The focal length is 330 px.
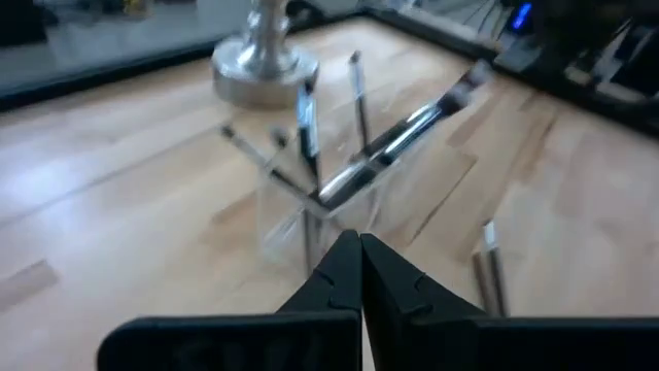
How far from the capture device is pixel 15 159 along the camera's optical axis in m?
0.273

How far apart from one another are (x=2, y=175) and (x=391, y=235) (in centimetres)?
31.4

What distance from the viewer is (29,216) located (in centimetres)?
23.7

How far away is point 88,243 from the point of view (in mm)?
231

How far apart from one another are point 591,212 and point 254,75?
0.392m

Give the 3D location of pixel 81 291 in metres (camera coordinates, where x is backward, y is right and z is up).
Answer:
(-0.207, -0.157, -0.064)

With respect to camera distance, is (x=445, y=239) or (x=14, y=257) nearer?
(x=14, y=257)

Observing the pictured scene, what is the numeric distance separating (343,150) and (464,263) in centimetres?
16.3

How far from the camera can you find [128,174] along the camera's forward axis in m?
0.282

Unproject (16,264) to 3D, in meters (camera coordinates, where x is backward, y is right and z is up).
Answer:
(-0.213, -0.203, -0.049)

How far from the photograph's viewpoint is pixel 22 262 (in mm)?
214

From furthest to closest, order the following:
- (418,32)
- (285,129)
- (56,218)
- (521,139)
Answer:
(418,32) > (521,139) > (285,129) > (56,218)

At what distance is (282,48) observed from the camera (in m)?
0.394

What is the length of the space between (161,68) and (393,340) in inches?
17.64

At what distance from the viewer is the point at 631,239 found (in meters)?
0.327

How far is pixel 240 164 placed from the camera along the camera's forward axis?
315 mm

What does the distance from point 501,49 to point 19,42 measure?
267.2cm

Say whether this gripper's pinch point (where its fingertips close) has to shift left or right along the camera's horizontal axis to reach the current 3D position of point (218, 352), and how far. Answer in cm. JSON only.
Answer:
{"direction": "left", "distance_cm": 2.3}

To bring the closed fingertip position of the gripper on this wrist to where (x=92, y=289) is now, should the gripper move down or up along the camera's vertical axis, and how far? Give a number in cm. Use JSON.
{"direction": "down", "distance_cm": 4.5}

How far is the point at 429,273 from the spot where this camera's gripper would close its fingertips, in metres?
0.170

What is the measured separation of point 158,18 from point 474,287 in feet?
10.296

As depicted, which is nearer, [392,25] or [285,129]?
[285,129]

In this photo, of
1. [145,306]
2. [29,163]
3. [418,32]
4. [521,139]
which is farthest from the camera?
[418,32]

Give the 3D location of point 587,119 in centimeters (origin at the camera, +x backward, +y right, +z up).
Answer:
(-51.1, 39.5, 10.8)

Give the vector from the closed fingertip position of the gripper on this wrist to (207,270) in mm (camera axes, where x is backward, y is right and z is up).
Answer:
(-122, -97, -38)

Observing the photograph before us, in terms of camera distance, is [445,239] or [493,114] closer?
[445,239]

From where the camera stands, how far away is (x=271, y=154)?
33.2 centimetres
